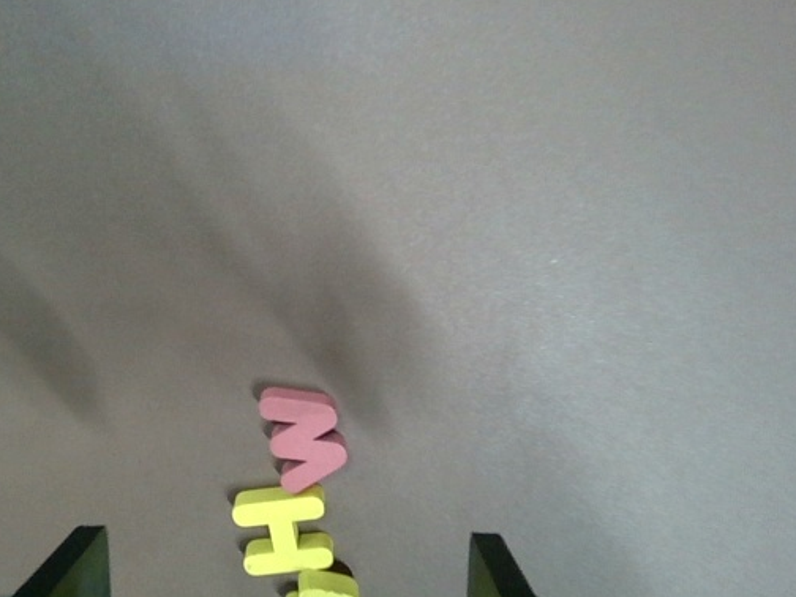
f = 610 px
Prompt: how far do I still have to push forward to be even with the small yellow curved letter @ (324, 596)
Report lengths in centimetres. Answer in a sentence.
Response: The fingertips would come level with the small yellow curved letter @ (324, 596) after a forward move of 4 centimetres.

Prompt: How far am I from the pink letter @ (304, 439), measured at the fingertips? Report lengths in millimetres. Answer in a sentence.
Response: From the fingertips, the distance to the pink letter @ (304, 439) comes to 42 millimetres.

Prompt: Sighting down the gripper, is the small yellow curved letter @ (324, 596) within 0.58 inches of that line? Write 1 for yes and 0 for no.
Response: 0

